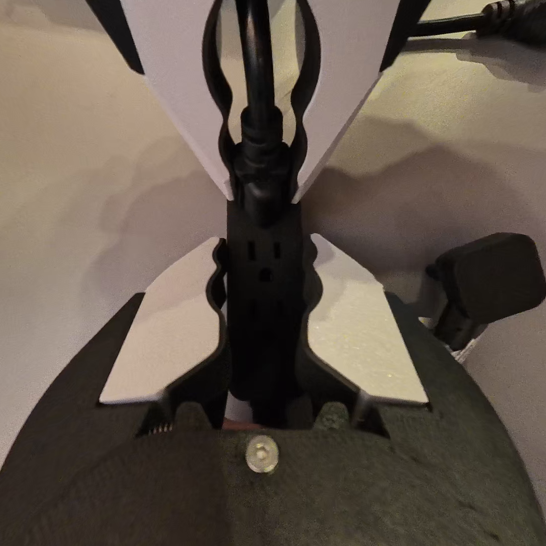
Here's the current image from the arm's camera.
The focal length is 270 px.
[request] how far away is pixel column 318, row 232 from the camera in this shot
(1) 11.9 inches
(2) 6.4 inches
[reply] (2)
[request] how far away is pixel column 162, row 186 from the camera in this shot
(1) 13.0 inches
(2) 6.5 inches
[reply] (2)
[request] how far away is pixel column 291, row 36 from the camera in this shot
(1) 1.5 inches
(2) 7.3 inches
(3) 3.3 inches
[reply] (2)
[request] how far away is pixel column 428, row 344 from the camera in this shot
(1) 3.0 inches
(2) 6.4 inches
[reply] (1)
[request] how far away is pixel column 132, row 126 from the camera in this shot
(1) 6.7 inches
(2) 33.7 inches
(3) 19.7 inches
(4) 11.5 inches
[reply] (1)
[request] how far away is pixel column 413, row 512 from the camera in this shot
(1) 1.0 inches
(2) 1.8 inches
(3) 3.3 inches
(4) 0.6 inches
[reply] (2)
